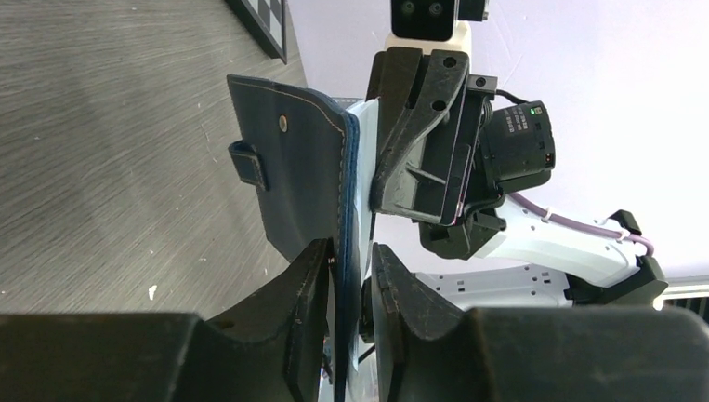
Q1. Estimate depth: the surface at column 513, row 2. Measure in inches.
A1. 25.6 in or so.

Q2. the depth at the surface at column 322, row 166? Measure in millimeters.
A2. The surface at column 322, row 166 sits about 134 mm away.

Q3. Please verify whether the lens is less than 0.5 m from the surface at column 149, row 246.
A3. Yes.

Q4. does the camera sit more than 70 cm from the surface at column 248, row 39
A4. No.

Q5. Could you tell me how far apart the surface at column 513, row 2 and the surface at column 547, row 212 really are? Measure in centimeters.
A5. Just about 42.5 cm.

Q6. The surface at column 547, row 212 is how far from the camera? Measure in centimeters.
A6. Roughly 40.3 cm from the viewpoint.

